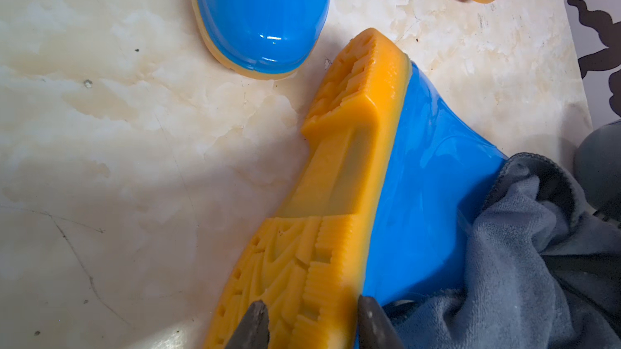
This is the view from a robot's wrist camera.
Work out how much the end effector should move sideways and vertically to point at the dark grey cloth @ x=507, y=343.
11.3cm to the right and 6.9cm down.
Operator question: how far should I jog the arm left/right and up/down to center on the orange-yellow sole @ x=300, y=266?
Shift it 0.3cm to the left and 0.5cm up.
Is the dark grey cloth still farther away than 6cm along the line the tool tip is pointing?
no
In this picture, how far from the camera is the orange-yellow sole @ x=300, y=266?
Around 10.8cm.
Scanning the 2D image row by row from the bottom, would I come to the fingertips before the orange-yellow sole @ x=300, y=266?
Yes.
